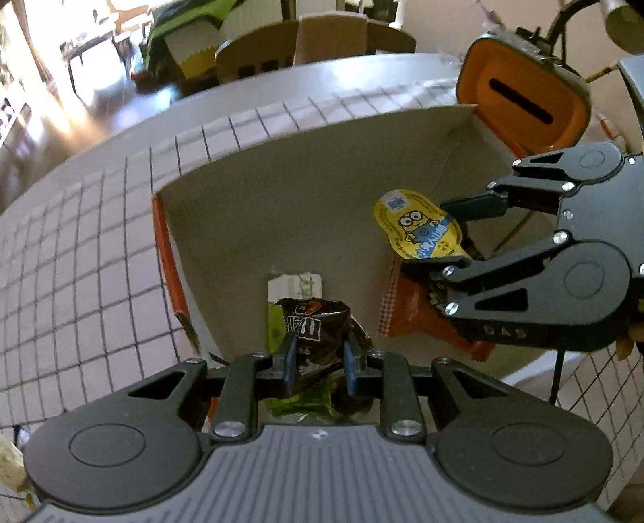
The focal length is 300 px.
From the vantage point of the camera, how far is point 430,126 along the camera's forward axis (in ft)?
0.74

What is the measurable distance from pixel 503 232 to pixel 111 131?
7.619 ft

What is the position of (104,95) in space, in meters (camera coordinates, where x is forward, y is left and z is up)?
(1.839, 1.903, 1.535)

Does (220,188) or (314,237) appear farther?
(314,237)

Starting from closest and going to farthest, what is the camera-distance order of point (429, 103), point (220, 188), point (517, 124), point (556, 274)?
point (556, 274), point (220, 188), point (517, 124), point (429, 103)

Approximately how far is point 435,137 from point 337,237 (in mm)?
128

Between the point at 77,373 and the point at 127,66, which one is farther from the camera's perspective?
the point at 127,66

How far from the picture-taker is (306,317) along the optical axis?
14.3 cm

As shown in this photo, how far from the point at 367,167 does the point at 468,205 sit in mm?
95

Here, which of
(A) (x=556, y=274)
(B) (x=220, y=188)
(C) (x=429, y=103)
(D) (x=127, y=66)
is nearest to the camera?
(A) (x=556, y=274)

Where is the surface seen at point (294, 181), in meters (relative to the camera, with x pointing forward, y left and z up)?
(0.220, 0.018, 0.065)

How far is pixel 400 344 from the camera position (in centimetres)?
22.9

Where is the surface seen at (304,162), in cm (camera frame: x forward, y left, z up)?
(21.0, 1.0, 7.7)

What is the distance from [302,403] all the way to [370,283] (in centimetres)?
11.5

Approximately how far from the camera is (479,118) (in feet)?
0.71

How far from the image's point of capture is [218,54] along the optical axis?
0.46 m

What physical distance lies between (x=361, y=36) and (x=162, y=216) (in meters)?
0.62

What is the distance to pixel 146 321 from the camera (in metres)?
0.24

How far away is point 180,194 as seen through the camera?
0.18 metres

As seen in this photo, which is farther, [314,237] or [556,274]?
[314,237]

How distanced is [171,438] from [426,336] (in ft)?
0.71

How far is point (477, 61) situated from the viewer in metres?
0.28

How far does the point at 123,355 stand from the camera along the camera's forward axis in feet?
0.74
